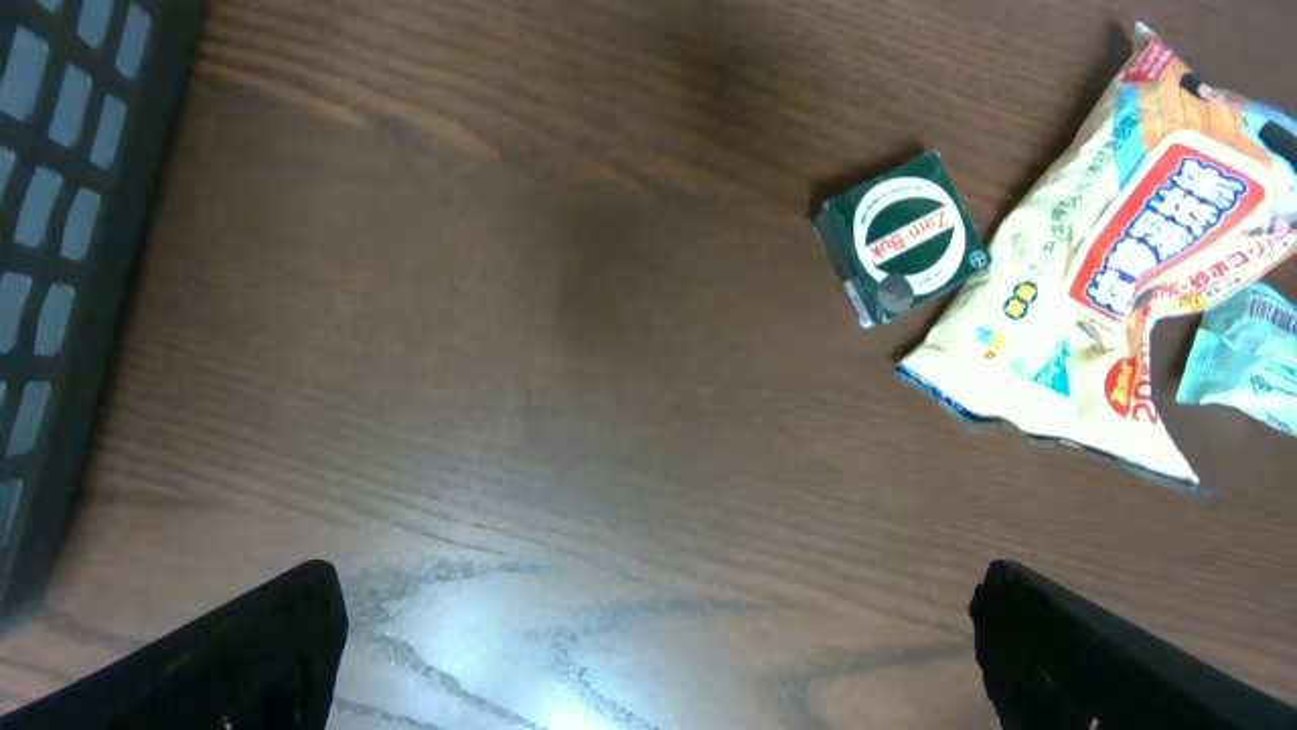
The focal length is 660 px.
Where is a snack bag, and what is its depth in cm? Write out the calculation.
Pixel: (1146, 230)
Opposite edges: (1041, 437), (1254, 101)
Size in the image = sqrt((1254 - 1041)^2 + (437 - 101)^2) = 398 px
Real size: about 17.0 cm
Distance from the camera = focal length * real size / size in the image = 660 * 17.0 / 398 = 28.2 cm
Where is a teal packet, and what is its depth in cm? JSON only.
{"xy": [1241, 372], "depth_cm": 34.2}
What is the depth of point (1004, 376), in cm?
31.4
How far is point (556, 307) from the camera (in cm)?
30.7
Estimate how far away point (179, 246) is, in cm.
28.7
